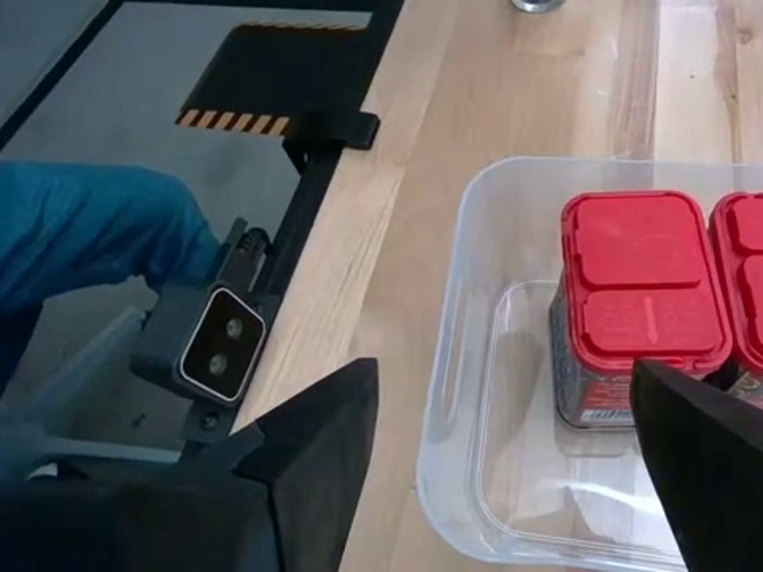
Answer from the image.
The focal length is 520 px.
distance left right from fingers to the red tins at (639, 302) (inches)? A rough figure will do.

2 inches right

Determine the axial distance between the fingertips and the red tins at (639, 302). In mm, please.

50 millimeters

